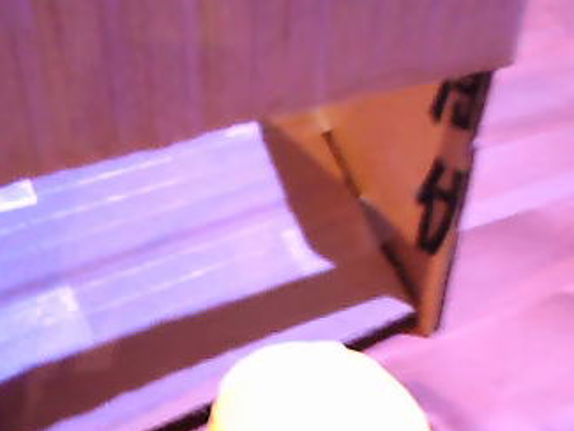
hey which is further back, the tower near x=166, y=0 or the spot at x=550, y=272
the spot at x=550, y=272
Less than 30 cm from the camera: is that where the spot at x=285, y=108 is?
yes
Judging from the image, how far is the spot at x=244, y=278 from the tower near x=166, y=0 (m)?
around 0.120 m
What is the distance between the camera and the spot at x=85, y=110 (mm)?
around 159 mm
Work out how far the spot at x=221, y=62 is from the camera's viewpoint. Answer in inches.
around 6.7 in
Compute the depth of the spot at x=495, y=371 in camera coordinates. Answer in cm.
around 26.3 cm
